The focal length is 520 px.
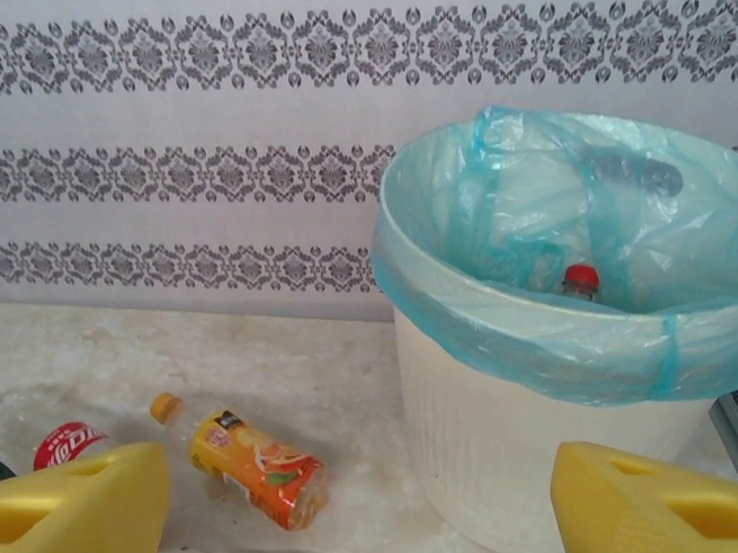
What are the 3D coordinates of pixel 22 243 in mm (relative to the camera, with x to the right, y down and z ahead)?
(-467, -45, 680)

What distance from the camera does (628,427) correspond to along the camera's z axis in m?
0.297

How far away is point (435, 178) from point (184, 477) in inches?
15.01

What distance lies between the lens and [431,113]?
52.6cm

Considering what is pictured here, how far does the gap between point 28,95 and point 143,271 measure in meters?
0.248

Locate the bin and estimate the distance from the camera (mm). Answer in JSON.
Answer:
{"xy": [502, 451], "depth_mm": 338}

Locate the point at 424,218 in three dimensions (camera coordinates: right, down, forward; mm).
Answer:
(44, -47, 418)

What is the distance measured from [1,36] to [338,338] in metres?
0.492

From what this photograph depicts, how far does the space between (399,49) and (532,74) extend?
0.427 ft

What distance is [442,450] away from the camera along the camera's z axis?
1.289 feet

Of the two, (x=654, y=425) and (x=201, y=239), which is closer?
(x=654, y=425)

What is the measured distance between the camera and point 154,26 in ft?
1.632

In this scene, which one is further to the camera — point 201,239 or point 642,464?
point 201,239

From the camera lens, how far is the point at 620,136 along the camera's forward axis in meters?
0.426

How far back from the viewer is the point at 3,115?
569 mm

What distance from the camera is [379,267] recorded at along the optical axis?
1.136 ft

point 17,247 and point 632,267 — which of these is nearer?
point 632,267

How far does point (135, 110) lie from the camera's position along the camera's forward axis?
553mm
